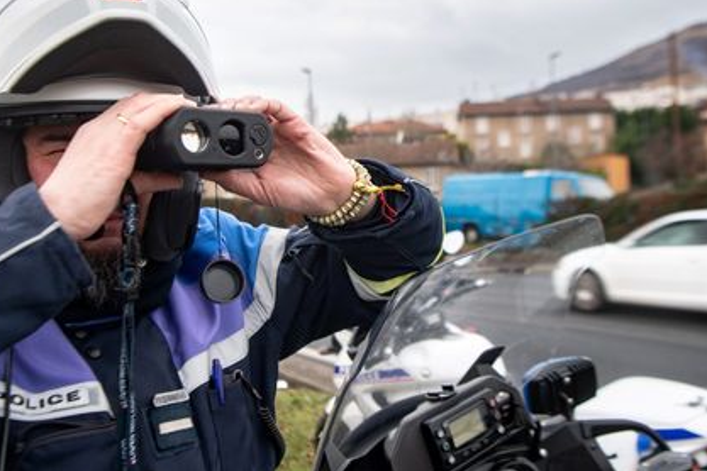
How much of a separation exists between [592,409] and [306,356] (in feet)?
11.9

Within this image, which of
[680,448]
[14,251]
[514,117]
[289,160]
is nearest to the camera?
[14,251]

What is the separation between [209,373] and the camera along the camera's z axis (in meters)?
1.32

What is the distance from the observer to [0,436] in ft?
3.62

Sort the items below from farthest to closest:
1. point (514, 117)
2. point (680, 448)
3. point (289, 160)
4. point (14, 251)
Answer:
point (514, 117) → point (680, 448) → point (289, 160) → point (14, 251)

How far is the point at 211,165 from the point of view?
1126 mm

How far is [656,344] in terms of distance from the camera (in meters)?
7.33

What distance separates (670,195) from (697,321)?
9.85 metres

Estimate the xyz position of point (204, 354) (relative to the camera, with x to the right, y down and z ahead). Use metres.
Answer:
(-0.30, 0.24, 1.33)

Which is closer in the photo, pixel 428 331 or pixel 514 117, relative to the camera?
pixel 428 331

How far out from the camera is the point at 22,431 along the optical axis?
110cm

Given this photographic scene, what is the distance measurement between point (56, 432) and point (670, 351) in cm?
704

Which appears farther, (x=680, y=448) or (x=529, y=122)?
(x=529, y=122)

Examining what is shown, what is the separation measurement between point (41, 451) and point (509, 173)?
1777 centimetres

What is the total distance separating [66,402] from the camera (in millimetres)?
1150

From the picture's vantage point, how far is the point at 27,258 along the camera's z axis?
93 cm

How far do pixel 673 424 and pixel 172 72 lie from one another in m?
2.72

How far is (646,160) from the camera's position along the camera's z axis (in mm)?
33432

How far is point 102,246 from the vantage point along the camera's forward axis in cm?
126

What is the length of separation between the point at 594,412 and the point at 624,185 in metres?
29.1

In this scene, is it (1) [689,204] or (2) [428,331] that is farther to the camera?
(1) [689,204]

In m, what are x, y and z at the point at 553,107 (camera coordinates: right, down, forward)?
(13.76, -8.88, 47.66)

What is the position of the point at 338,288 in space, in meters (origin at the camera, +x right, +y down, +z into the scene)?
(-0.04, 0.13, 1.66)
